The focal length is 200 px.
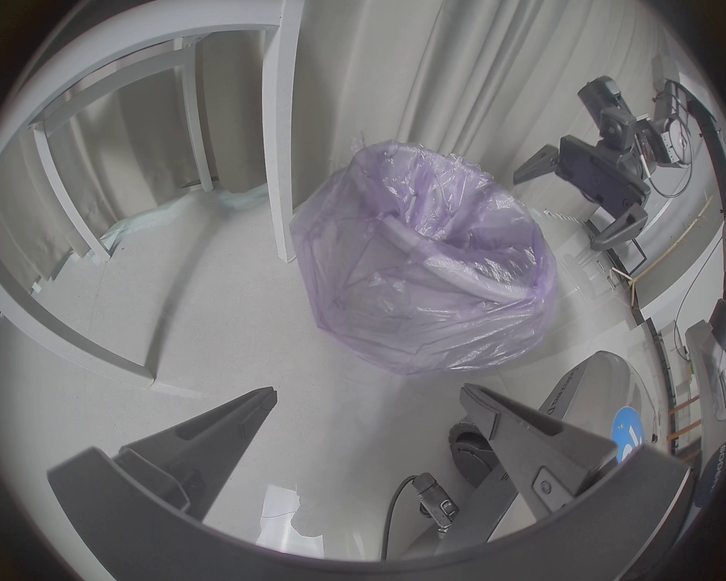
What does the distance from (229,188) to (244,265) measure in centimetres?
24.6

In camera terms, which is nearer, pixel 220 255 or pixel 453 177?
pixel 453 177

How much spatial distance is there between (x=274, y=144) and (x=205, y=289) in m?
0.28

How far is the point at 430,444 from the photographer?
24.4cm

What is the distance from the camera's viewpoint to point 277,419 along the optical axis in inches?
9.20

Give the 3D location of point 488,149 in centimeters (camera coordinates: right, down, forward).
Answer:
(41.9, -47.2, 51.4)

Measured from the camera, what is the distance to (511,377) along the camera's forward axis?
0.35 metres

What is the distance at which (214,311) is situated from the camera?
0.970 ft

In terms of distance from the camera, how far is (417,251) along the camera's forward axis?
0.12 meters

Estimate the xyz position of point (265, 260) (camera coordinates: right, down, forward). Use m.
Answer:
(-0.192, -0.058, 0.368)

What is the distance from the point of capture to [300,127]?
303 millimetres

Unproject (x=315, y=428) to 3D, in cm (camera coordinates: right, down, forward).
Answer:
(-6.4, 18.8, 23.6)

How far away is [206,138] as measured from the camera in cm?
33.2

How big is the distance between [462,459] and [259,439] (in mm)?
277

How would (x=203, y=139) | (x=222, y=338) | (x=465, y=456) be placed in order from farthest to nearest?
(x=203, y=139) > (x=222, y=338) > (x=465, y=456)

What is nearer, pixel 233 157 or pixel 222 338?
pixel 222 338

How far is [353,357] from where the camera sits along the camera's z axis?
306 millimetres

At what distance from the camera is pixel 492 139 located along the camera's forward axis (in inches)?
18.56

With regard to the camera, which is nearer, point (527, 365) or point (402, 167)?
point (402, 167)

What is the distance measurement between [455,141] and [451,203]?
0.891 feet

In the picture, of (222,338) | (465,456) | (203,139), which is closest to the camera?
(465,456)

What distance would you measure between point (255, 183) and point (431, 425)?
2.093 ft

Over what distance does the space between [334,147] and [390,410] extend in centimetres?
55.1
